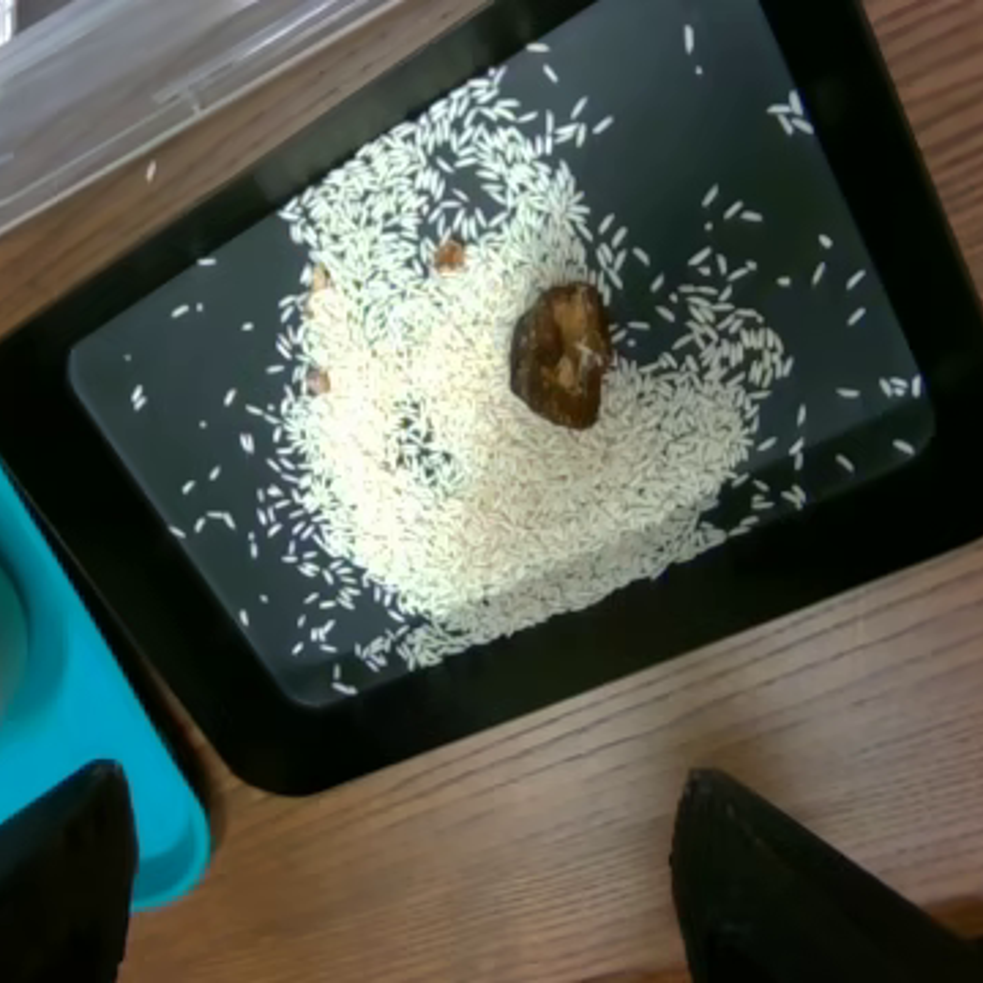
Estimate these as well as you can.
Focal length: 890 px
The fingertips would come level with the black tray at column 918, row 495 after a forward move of 17cm.
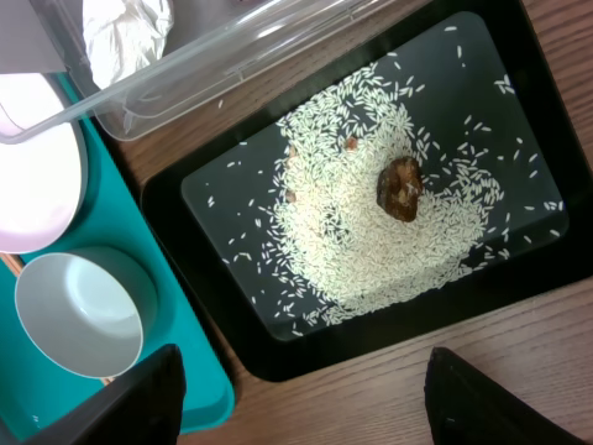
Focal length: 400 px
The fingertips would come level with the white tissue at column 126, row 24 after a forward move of 20cm.
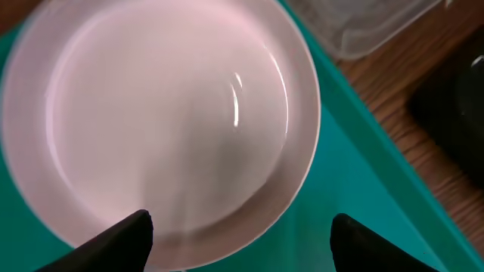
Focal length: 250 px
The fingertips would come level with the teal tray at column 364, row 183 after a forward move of 6cm.
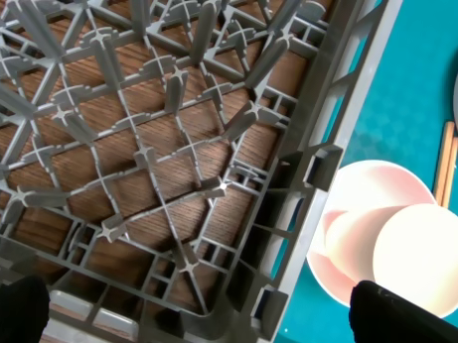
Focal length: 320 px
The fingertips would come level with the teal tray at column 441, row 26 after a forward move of 29cm.
